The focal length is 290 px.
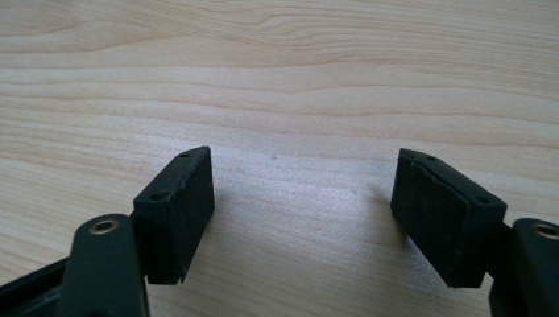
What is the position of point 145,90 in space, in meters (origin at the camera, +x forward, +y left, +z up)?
(0.130, 0.061, 0.031)

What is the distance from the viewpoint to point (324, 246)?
0.320 feet

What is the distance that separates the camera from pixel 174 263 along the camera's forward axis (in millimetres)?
66

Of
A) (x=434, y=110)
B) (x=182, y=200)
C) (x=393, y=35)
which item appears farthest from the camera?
(x=393, y=35)

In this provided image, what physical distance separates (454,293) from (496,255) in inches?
1.31

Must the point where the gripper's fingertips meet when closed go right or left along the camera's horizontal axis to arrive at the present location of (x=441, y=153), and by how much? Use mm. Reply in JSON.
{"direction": "right", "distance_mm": 57}

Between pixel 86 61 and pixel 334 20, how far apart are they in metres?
0.128

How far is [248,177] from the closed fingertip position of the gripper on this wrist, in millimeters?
21

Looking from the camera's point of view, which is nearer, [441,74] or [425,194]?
[425,194]

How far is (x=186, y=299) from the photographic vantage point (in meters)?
0.090

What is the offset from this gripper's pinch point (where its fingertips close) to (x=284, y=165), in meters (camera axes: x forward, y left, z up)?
(0.000, 0.007, 0.006)

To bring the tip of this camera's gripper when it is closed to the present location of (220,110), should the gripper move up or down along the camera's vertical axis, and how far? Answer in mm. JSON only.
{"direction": "up", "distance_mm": 30}

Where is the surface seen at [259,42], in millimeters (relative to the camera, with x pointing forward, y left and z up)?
(145, 10, 59)

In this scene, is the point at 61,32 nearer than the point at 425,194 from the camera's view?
No

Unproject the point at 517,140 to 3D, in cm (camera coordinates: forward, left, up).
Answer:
(11.8, -10.0, 0.8)

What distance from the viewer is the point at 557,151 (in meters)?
0.116

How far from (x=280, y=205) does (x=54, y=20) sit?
0.160 meters

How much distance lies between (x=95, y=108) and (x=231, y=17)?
0.272ft

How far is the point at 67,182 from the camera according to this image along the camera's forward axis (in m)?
0.108

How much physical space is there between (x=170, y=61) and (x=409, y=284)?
13.8 cm

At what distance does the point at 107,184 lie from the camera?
10.8 cm

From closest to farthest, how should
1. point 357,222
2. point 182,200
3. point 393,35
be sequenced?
point 182,200
point 357,222
point 393,35

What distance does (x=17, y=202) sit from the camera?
105 mm

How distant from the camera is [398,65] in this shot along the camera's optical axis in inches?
5.44

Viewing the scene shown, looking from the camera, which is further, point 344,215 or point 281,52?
point 281,52

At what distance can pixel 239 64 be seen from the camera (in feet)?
0.453
